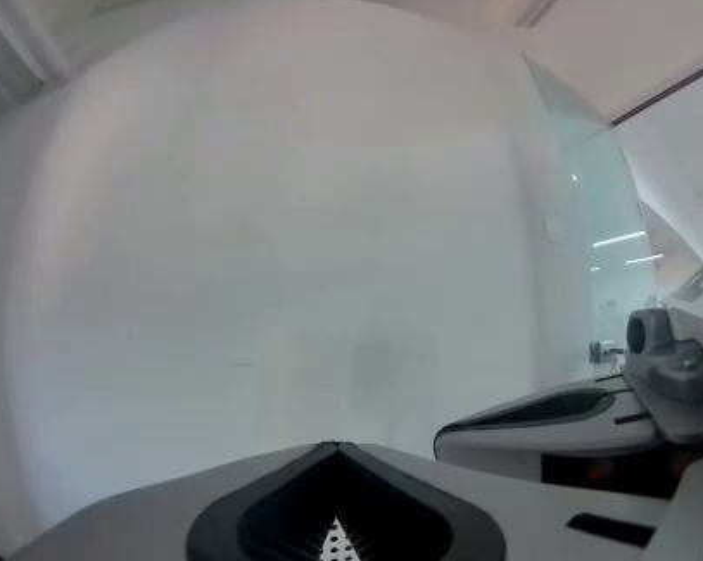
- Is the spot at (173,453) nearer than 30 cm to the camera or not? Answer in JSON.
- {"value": false}
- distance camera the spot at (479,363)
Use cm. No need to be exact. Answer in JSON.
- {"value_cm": 70}
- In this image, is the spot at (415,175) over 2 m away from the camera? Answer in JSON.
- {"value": false}
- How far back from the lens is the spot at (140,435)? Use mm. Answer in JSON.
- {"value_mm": 456}
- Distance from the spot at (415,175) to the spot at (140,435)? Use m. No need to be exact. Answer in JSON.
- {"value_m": 1.03}
